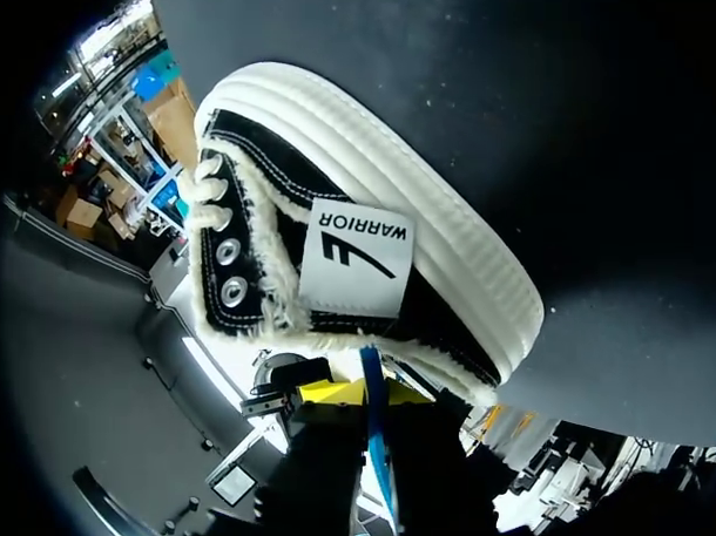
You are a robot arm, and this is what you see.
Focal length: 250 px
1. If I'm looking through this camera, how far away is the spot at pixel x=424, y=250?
8 centimetres
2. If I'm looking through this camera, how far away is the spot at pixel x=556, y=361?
10 centimetres
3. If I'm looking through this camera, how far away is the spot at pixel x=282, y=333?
8 centimetres
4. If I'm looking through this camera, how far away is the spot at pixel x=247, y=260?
9 centimetres
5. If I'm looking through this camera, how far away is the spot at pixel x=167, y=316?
291 centimetres
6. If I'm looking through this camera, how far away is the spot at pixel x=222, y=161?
10 centimetres
